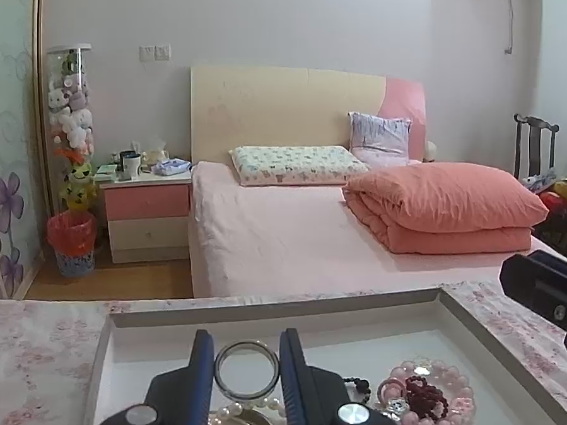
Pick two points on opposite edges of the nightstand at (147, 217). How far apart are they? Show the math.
Real size: about 46.8 cm
Edge pixels: (144, 173), (150, 261)
Size in the image = sqrt((150 - 144)^2 + (261 - 173)^2) = 88 px
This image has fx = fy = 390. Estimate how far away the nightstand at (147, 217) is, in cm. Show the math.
Distance = focal length * real size / size in the image = 390 * 46.8 / 88 = 207.4 cm
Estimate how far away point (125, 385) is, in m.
0.279
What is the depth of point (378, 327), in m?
0.352
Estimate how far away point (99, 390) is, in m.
0.247
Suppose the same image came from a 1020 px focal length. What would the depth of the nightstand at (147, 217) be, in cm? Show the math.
Distance = focal length * real size / size in the image = 1020 * 46.8 / 88 = 542.5 cm
